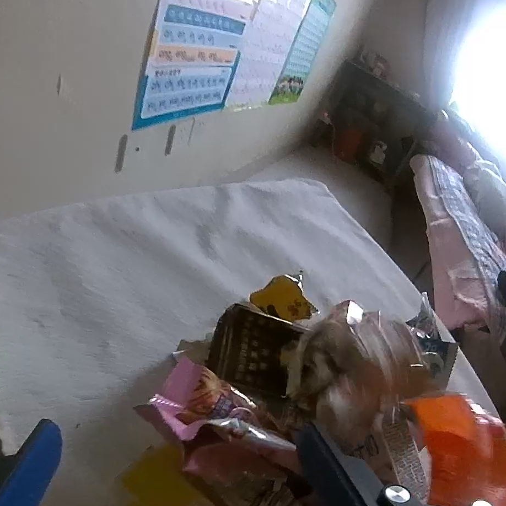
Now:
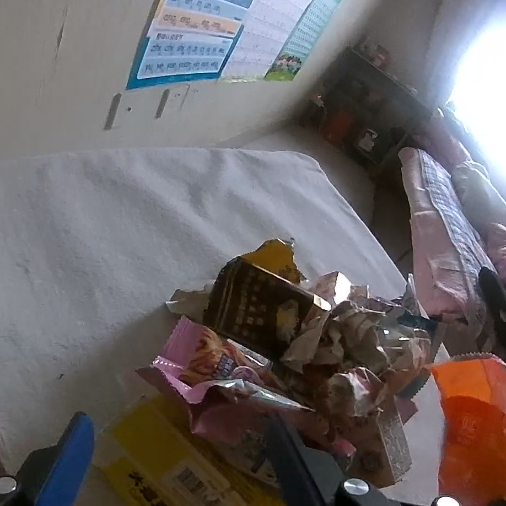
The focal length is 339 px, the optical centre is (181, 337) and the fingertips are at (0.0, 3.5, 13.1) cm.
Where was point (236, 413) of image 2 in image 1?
[231, 453]
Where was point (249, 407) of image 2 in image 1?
[244, 447]
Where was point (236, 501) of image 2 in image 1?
out of view
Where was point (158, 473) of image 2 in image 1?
out of view
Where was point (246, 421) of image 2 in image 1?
[242, 462]
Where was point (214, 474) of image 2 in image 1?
out of view
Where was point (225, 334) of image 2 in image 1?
[227, 381]
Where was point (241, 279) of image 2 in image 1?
[241, 325]
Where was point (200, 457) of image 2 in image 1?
[207, 502]
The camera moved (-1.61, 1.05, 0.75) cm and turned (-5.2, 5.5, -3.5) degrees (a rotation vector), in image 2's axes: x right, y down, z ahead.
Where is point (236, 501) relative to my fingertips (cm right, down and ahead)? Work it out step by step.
In image 1: out of view, so can't triangulate
Estimated depth: about 15.3 cm
Right of the camera: about 2.7 cm
Down from the camera: about 8.2 cm
Offset = (right, down, depth) - fingertips = (2.7, 8.2, 15.3) - (0.0, 3.5, 13.1) = (2.7, 4.7, 2.2) cm
Between the fingers? no
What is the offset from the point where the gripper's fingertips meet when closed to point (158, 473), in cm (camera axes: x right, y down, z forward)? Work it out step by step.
In image 1: out of view, so can't triangulate
Estimated depth: about 15.8 cm
Right of the camera: about -1.1 cm
Down from the camera: about 6.7 cm
Offset = (right, down, depth) - fingertips = (-1.1, 6.7, 15.8) - (0.0, 3.5, 13.1) = (-1.1, 3.2, 2.7) cm
Between the fingers? no
